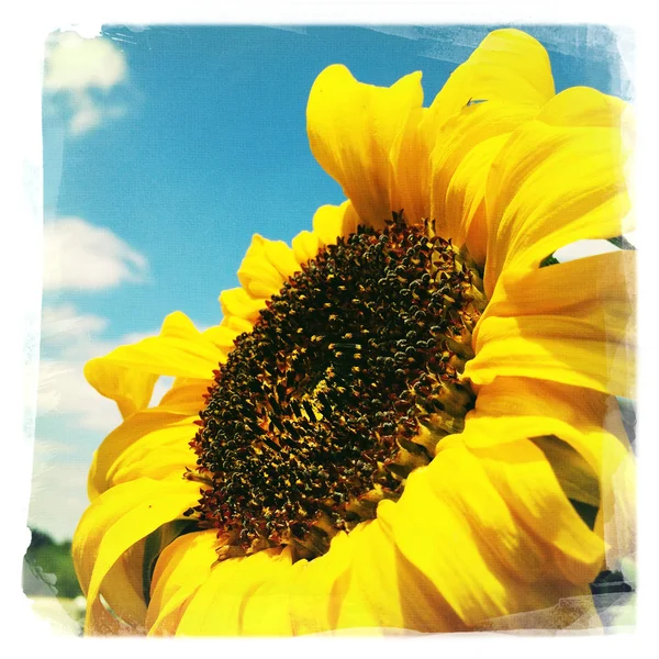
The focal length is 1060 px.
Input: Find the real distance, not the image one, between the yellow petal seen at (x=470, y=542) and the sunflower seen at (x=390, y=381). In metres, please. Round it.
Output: 0.05 metres
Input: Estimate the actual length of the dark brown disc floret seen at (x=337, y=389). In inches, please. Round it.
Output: 5 inches
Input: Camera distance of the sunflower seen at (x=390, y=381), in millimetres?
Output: 319 millimetres
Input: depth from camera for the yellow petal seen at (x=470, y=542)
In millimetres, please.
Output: 290 millimetres
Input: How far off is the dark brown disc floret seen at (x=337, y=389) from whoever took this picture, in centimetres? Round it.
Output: 33 centimetres
